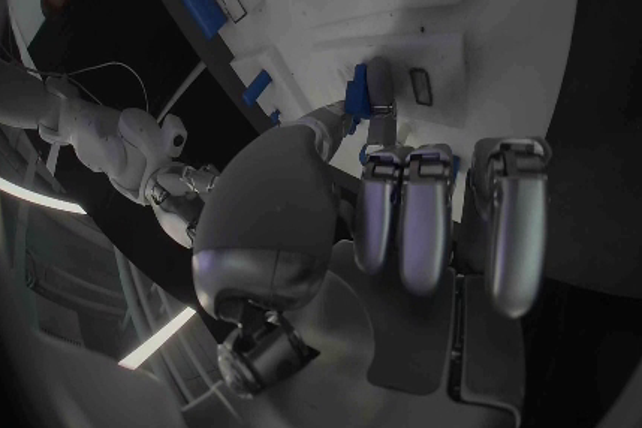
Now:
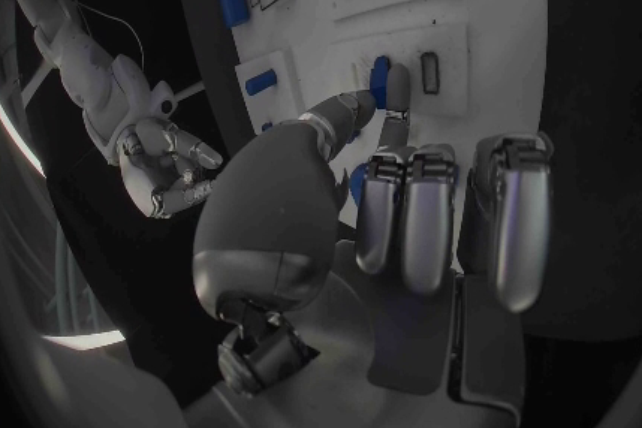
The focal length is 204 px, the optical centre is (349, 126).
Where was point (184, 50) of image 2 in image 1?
[182, 33]
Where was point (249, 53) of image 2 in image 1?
[240, 49]
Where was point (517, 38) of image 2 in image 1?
[529, 55]
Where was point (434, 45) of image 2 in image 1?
[425, 61]
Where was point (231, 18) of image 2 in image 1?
[209, 31]
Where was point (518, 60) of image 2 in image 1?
[528, 78]
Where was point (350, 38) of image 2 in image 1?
[332, 40]
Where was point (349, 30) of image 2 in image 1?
[328, 33]
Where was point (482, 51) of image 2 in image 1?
[484, 64]
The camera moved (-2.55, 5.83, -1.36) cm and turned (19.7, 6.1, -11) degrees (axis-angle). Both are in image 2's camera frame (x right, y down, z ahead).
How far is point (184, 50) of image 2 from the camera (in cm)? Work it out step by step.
Match in image 1: (182, 33)
Lens distortion: too large to triangulate
Depth: about 94.2 cm
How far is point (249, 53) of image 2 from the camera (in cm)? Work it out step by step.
Match in image 1: (240, 49)
Lens distortion: too large to triangulate
Depth: about 28.1 cm
